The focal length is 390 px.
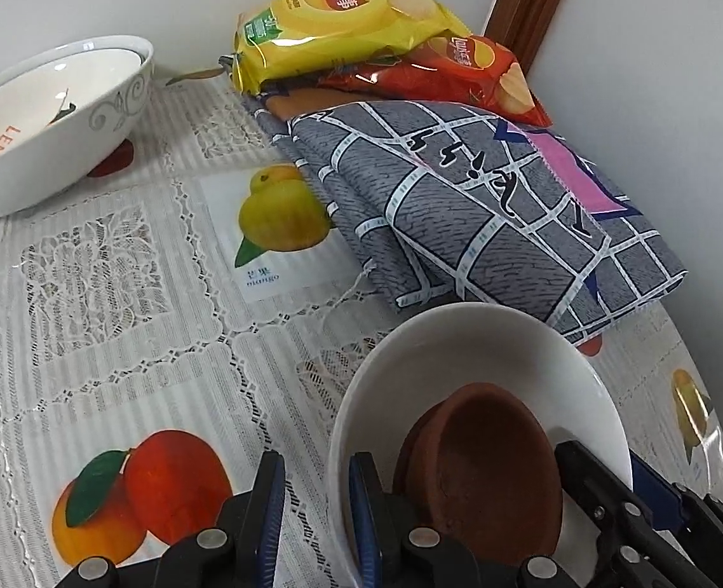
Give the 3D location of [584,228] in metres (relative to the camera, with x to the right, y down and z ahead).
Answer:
(0.162, -0.054, 0.249)

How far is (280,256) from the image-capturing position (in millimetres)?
204

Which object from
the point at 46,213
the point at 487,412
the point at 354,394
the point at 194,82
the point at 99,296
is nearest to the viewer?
the point at 354,394

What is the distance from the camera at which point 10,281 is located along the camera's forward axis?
153 mm

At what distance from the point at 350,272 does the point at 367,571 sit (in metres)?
0.157

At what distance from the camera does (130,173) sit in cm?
22.1

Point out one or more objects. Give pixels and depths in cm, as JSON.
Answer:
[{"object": "white bowl", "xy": [488, 356], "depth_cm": 14.3}, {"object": "brown clay dish", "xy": [488, 483], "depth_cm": 12.5}]

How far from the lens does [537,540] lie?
0.106 meters

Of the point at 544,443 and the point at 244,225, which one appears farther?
the point at 244,225

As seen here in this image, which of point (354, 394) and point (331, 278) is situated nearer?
point (354, 394)

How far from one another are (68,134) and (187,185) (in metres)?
0.082

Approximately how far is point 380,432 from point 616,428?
0.321ft

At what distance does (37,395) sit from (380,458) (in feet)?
0.513

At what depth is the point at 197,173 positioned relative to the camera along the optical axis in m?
0.229

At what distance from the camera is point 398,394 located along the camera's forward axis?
0.127 metres

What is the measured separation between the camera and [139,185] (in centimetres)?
21.3

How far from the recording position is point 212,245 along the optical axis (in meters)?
0.198

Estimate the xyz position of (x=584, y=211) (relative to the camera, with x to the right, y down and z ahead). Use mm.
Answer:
(166, -68, 255)
